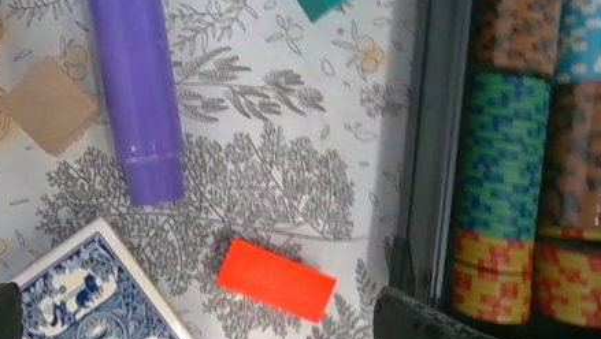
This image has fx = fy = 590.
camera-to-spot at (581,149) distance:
294 millimetres
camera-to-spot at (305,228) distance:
299 millimetres
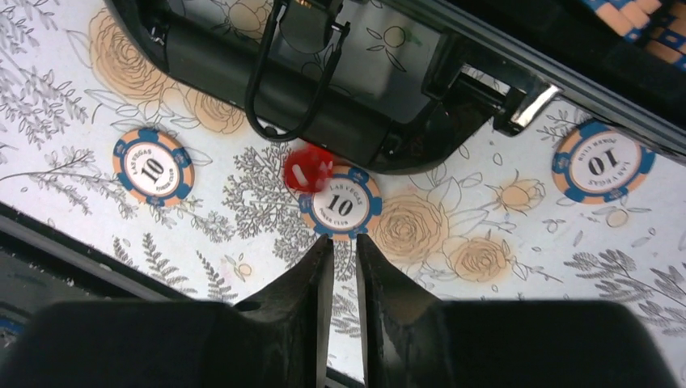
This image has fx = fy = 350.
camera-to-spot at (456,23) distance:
91 millimetres
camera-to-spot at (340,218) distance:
173 millimetres
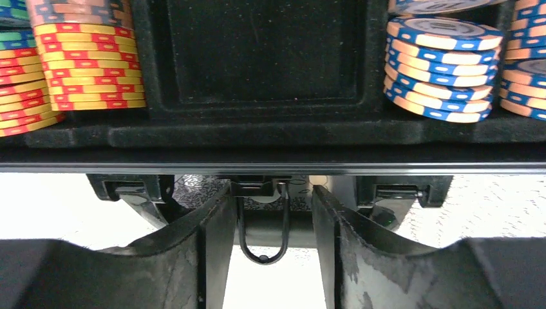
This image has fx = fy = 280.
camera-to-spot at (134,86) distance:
126 millimetres
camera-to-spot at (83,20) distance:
108 millimetres
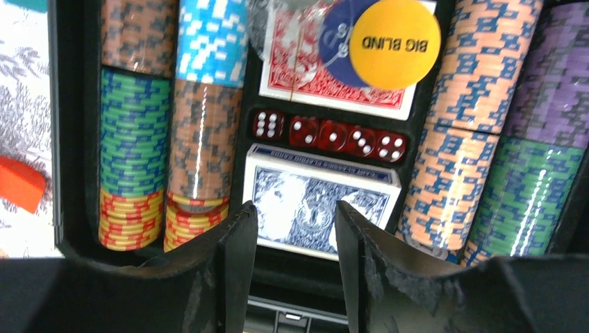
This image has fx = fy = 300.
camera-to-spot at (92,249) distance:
194 millimetres
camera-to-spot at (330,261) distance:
206 millimetres
